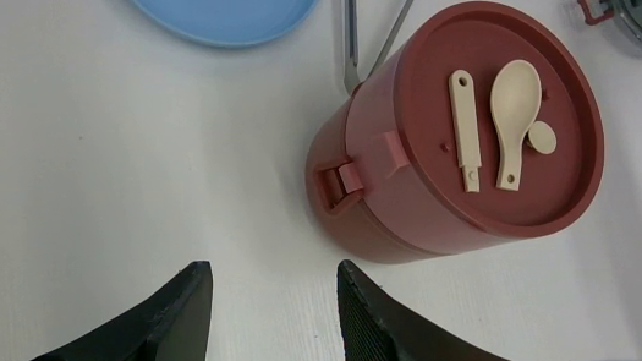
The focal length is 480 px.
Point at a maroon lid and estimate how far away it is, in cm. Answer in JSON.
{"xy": [475, 38], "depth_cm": 28.9}
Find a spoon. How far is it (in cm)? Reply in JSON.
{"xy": [515, 94], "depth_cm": 27.6}
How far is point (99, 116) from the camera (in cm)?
37.5
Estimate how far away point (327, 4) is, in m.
0.46
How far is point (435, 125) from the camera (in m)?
0.27
